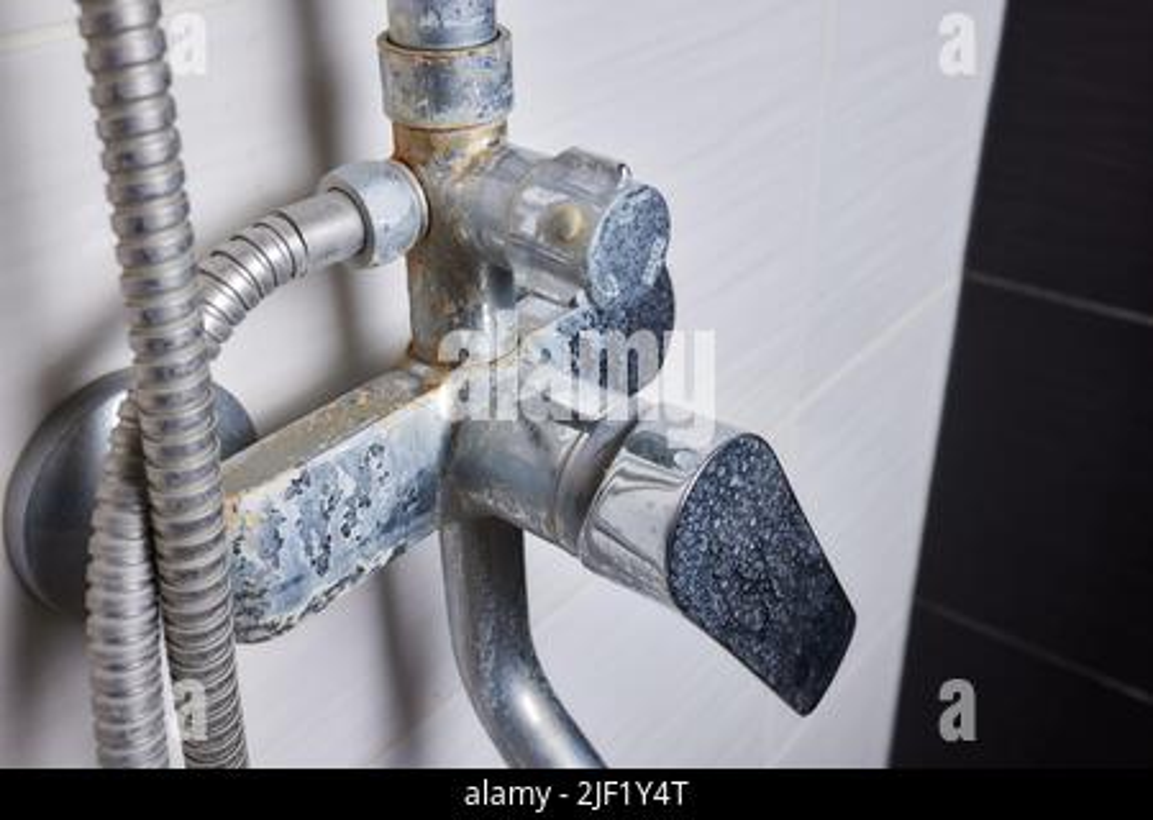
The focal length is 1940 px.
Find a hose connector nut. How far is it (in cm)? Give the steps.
Pixel: (447, 83)
Endpoints: (383, 83), (511, 83)
Size in the image = 511 - 383 = 128 px
Actual size: about 3.0 cm
Depth = focal length * actual size / size in the image = 1940 * 3.0 / 128 = 45.5 cm
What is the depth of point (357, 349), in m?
0.522
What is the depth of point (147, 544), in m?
0.424
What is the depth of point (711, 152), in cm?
63.4
